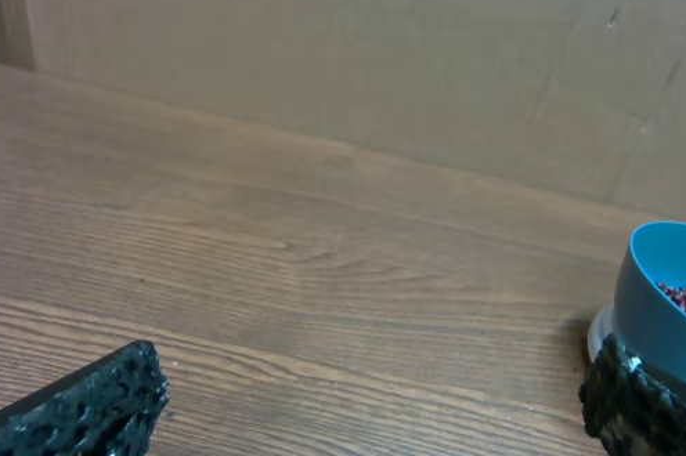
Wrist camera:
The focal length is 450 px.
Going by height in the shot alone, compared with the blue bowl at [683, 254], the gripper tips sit lower.
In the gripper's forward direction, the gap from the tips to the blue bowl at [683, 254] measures 9.6 inches.
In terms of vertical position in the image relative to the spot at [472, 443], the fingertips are further up.
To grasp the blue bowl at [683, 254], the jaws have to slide right.
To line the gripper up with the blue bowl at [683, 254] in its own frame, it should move 9.8 inches right and 4.9 inches down.
